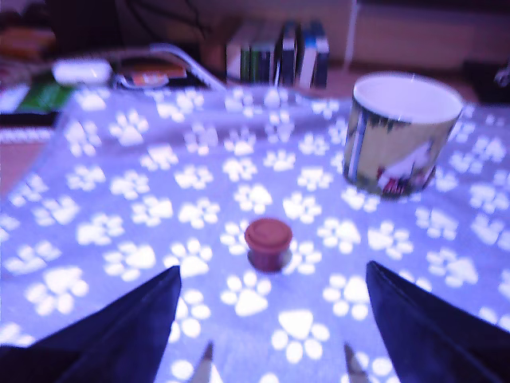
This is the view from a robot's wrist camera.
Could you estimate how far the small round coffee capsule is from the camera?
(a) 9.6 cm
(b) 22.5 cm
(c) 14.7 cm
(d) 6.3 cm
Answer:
b
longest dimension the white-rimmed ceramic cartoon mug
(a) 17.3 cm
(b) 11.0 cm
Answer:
b
